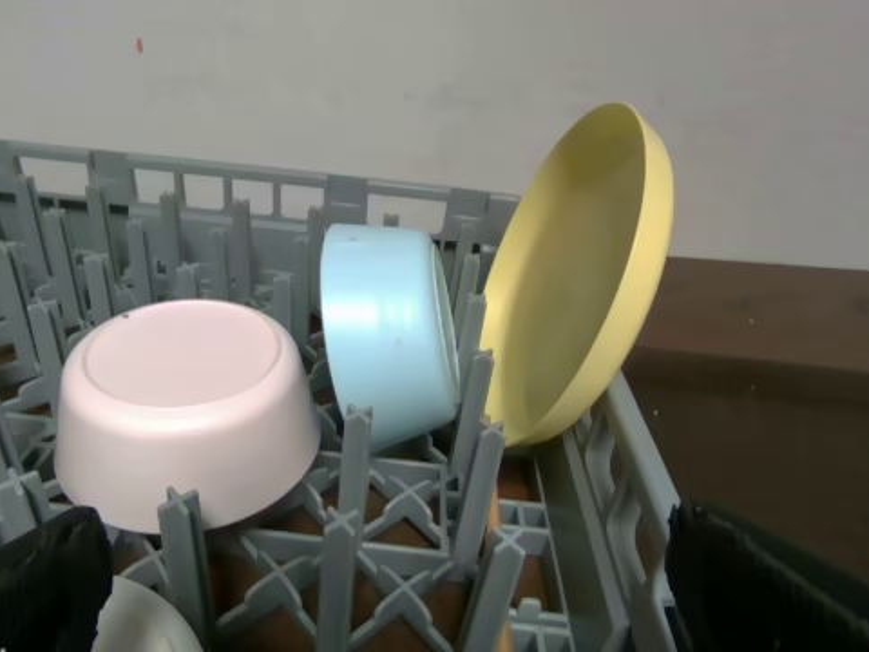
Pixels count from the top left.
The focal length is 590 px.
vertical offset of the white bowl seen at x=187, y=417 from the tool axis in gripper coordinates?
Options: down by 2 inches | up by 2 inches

down by 2 inches

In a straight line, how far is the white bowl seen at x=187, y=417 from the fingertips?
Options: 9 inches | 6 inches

6 inches

